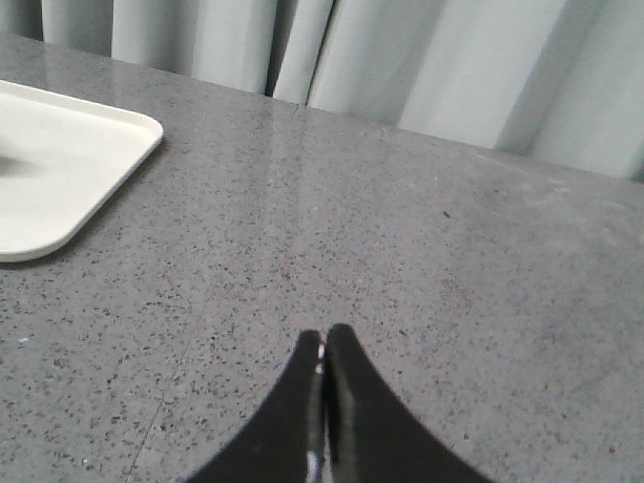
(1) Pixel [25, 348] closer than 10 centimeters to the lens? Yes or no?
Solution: No
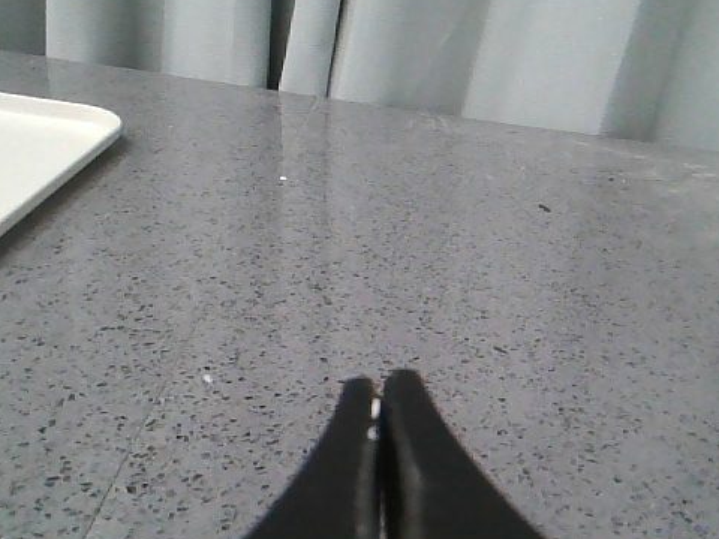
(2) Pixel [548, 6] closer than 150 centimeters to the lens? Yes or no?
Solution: Yes
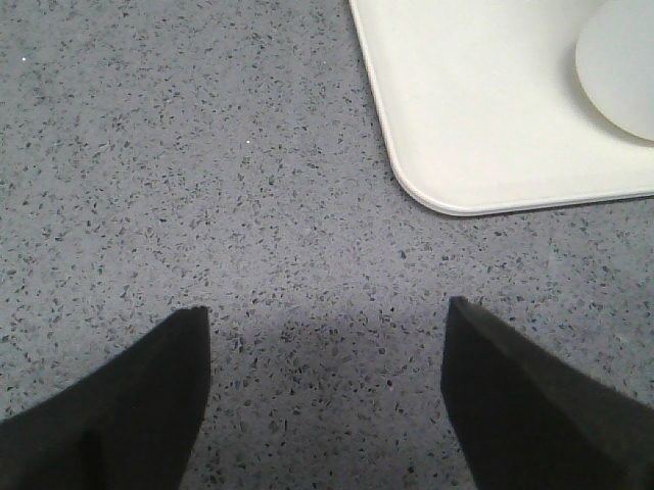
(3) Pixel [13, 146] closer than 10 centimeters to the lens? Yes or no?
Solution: No
